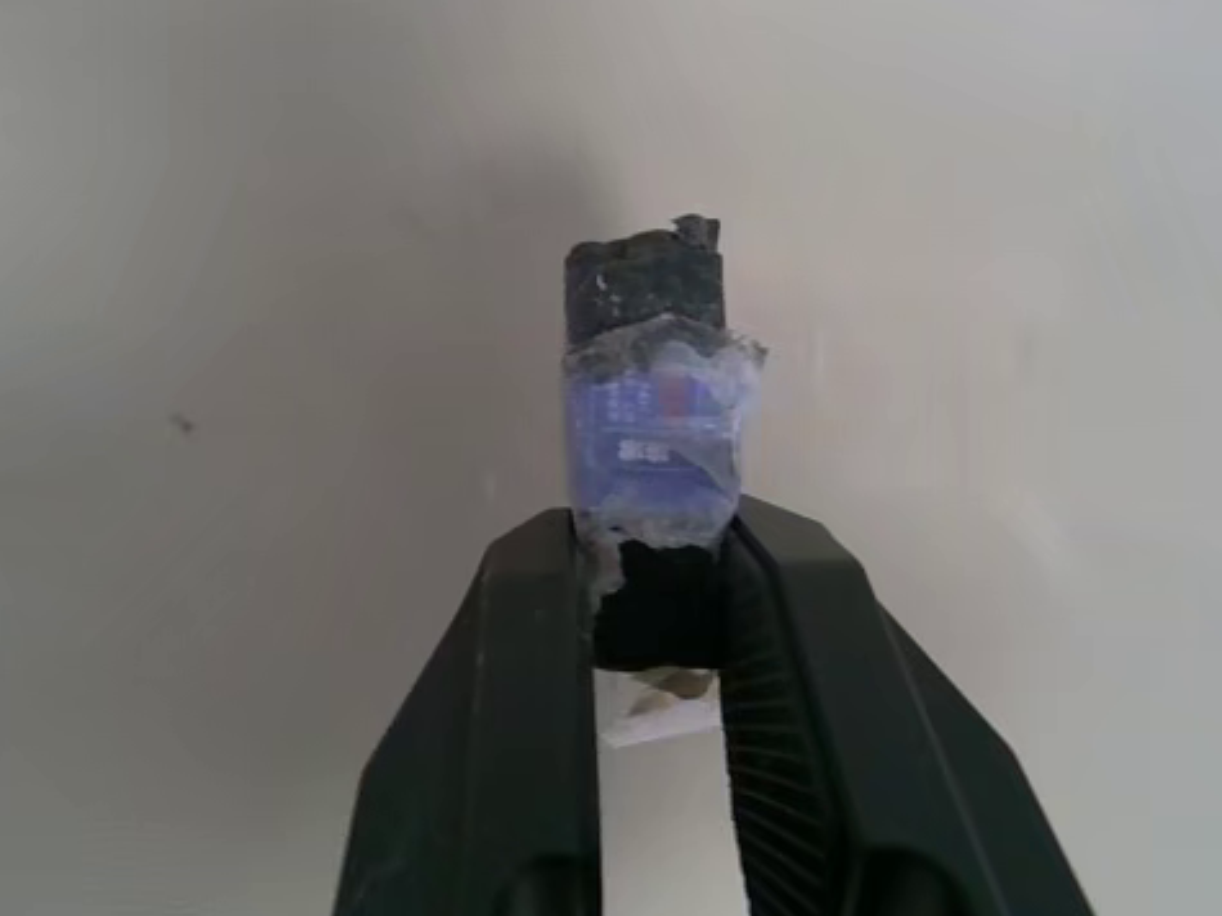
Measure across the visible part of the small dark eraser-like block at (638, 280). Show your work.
Physical size ≈ 1.4 cm
Edges: (567, 290), (722, 269)
Apparent size = √((722 − 567)² + (290 − 269)²) = 156 px
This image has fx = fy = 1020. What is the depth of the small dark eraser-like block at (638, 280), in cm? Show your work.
Depth = focal length × physical size ÷ apparent size = 1020 × 1.4 ÷ 156 = 9.2 cm
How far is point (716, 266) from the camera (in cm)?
9.1
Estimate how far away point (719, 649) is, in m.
0.086
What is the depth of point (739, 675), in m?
0.078
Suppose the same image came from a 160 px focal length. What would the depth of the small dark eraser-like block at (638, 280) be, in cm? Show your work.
Depth = focal length × physical size ÷ apparent size = 160 × 1.4 ÷ 156 = 1.4 cm
